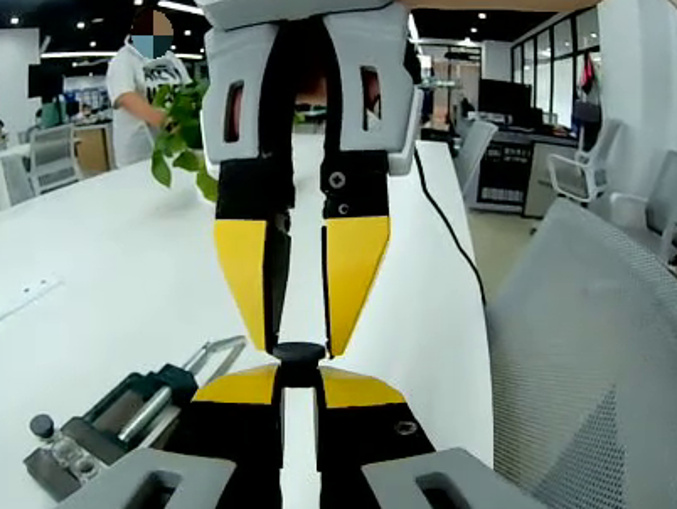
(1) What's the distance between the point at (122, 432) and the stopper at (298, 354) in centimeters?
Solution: 18 cm
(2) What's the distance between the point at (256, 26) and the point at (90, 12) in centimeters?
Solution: 567 cm
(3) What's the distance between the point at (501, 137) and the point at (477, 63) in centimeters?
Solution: 356 cm
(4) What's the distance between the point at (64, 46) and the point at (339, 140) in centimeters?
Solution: 616 cm
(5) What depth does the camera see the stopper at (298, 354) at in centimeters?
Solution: 12 cm
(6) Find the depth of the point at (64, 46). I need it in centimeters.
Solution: 353 cm
